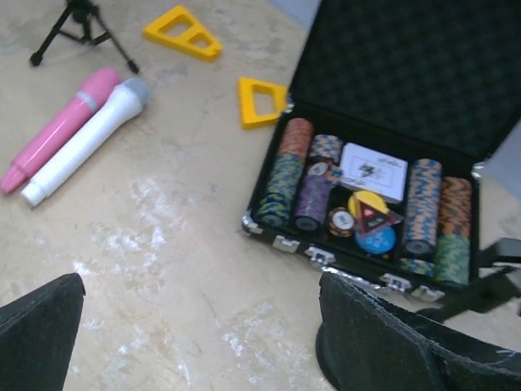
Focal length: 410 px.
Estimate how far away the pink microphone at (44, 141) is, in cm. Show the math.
Actual size ≈ 23.5 cm
Edge pixels: (0, 187), (116, 70)
Apparent size = √((116 - 0)² + (187 - 70)²) = 165 px
Distance = focal length · actual size / apparent size = 410 · 23.5 / 165 = 58.4 cm
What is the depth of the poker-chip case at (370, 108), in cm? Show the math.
Actual size ≈ 29.7 cm
Edge pixels: (292, 79), (492, 154)
Apparent size = √((492 - 292)² + (154 - 79)²) = 214 px
Distance = focal length · actual size / apparent size = 410 · 29.7 / 214 = 56.9 cm
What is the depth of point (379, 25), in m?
0.515
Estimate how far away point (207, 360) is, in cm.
46.3
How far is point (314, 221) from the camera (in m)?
0.508
